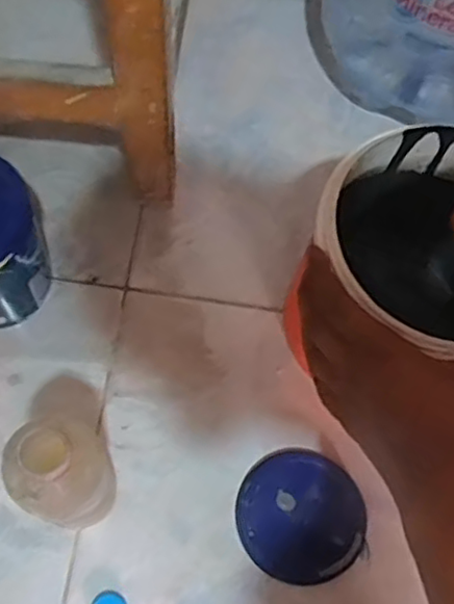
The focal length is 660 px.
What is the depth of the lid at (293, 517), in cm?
57.7
